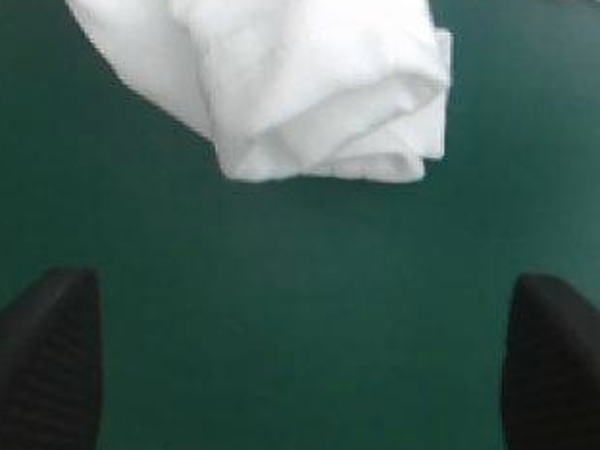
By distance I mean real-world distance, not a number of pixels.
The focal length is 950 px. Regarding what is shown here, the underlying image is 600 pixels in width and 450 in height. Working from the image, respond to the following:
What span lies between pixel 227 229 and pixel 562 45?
80 millimetres

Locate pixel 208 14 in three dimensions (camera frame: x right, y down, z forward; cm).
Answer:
(-1.6, -3.6, 15.9)

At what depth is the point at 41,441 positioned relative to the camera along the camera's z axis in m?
0.10

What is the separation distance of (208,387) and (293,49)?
0.09 metres

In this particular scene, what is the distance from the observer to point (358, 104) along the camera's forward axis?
0.16 metres

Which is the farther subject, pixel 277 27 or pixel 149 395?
pixel 149 395

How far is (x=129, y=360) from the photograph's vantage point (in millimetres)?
216

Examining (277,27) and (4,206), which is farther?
(4,206)

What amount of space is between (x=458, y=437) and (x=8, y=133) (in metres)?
0.12

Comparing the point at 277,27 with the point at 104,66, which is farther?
the point at 104,66

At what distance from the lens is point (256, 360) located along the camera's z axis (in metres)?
0.21

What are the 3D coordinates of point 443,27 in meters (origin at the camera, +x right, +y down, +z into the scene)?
(0.029, -0.040, 0.191)

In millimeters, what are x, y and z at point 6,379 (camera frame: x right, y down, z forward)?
(-28, 14, 93)

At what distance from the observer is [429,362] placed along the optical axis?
8.18 inches

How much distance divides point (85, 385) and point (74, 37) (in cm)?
10.3

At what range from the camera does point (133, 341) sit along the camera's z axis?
215 millimetres

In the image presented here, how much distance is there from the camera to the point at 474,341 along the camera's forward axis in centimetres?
20.6

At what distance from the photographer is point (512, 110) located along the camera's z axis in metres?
0.19

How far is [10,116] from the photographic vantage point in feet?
0.68

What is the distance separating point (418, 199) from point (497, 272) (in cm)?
2.2

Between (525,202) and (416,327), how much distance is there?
0.04 meters
